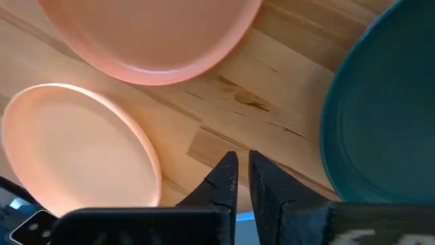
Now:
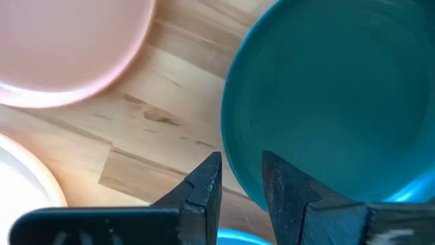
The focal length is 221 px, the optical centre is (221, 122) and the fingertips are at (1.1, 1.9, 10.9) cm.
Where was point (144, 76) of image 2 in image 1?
[242, 60]
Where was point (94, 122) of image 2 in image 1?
[189, 100]
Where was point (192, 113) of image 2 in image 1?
[285, 101]
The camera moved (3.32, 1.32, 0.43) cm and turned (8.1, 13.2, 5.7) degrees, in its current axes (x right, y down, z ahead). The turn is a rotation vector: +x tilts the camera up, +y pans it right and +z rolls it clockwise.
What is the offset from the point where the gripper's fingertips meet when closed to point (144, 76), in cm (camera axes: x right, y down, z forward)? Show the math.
Same point in image 1: (242, 60)
Lens distortion: small
Corrected for the turn = (242, 60) rotated by (-8.1, -13.2, -5.7) degrees = (186, 93)
Parallax in x = 186 − 144 = 42 px
Pixels from centre = 186 − 221 = -35 px
Depth = (focal length × move right − pixels from centre × move ahead) / parallax = (221 × 3.32 − (-35) × 0.43) / 42 = (733.72 − (-15.05)) / 42 = 748.77 / 42 = 17.8 cm
Right of the camera = (x − centre x) × depth / focal length = (144 − 221) × 17.8 / 221 = -6.2 cm
Down from the camera = (y − centre y) × depth / focal length = (76 − 122) × 17.8 / 221 = -3.7 cm
Offset = (right, down, depth) − fingertips = (-6.2, -3.7, 17.8) − (1.1, 1.9, 10.9) = (-7.3, -5.6, 6.9) cm
Between the fingers? no
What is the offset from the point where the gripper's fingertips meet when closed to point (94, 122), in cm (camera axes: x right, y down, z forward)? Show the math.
Same point in image 1: (189, 100)
Lens distortion: small
Corrected for the turn = (189, 100) rotated by (-8.1, -13.2, -5.7) degrees = (134, 137)
Parallax in x = 134 − 94 = 40 px
Pixels from centre = 134 − 221 = -87 px
Depth = (focal length × move right − pixels from centre × move ahead) / parallax = (221 × 3.32 − (-87) × 0.43) / 40 = (733.72 − (-37.41)) / 40 = 771.13 / 40 = 19.3 cm
Right of the camera = (x − centre x) × depth / focal length = (94 − 221) × 19.3 / 221 = -11.1 cm
Down from the camera = (y − centre y) × depth / focal length = (122 − 122) × 19.3 / 221 = 0.0 cm
Offset = (right, down, depth) − fingertips = (-11.1, 0.0, 19.3) − (1.1, 1.9, 10.9) = (-12.2, -1.9, 8.4) cm
Between the fingers? no
